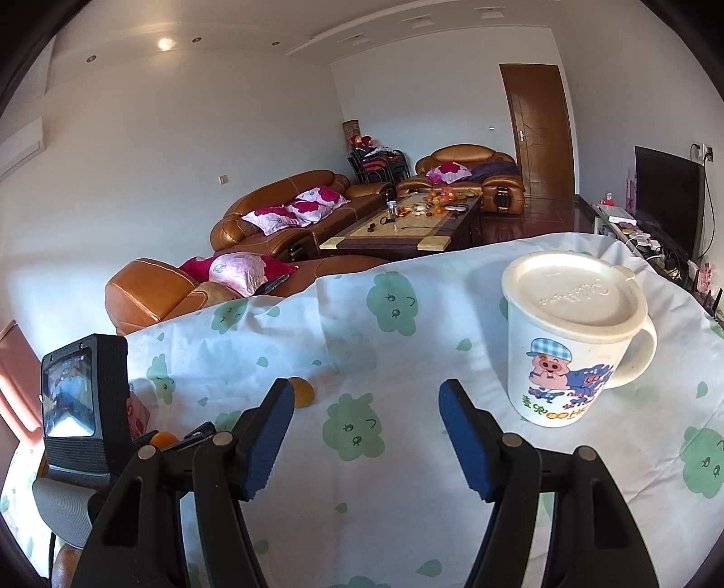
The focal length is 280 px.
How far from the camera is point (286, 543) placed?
12.6cm

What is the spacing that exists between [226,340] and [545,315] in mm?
270

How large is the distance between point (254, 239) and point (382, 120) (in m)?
3.031

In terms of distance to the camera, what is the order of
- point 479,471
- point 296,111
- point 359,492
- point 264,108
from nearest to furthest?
1. point 479,471
2. point 359,492
3. point 264,108
4. point 296,111

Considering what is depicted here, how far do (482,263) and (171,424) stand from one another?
14.63 inches

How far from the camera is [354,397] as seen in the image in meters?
0.228

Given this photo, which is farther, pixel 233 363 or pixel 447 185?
pixel 447 185

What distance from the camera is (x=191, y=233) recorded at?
220.8 cm

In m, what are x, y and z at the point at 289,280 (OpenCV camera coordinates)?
(-0.408, -0.166, 1.466)

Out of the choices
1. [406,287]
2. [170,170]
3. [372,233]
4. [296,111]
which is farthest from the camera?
[296,111]

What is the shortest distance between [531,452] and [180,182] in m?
2.923

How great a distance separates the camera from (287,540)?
0.419 ft

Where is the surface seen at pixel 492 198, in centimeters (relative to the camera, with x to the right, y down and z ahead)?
(143.0, -125.8, 269.5)

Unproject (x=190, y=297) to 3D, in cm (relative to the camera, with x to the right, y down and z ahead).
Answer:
(-76.1, -6.0, 103.8)

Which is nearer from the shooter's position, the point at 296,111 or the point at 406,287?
the point at 406,287

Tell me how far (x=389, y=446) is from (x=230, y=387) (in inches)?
7.05

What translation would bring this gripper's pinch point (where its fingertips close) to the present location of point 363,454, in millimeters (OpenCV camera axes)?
(-2, 65, 49)

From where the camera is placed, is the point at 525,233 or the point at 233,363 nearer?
the point at 233,363

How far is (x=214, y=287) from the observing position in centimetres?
112.5

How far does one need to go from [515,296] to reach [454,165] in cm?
358.0

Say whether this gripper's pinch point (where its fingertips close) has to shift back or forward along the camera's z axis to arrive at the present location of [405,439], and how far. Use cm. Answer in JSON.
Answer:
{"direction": "forward", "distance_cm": 5.3}

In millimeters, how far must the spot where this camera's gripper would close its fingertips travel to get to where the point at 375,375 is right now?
117

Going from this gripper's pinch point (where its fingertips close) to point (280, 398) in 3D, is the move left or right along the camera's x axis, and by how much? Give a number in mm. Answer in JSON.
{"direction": "left", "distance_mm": 33}

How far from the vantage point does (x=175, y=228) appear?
205.5 cm

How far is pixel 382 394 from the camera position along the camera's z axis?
0.224m

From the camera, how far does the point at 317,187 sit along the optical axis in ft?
10.206

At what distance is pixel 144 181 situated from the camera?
1.670 meters
